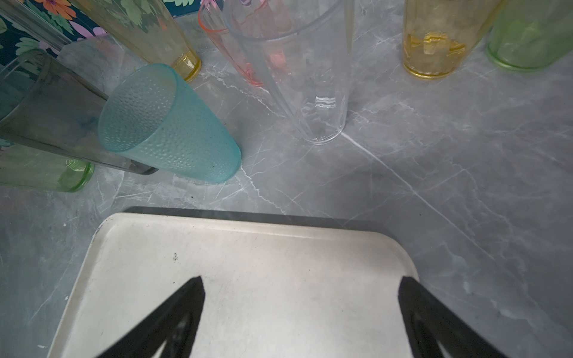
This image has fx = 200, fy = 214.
In my own camera frame, to point at the tall translucent amber tumbler at pixel x=446, y=26 I have to go up.
The forward offset of the tall translucent amber tumbler at pixel x=446, y=26 from the gripper's fingertips along the gripper's axis is 14.2 cm.
Relative to the gripper, the tall translucent amber tumbler at pixel x=446, y=26 is on the right.
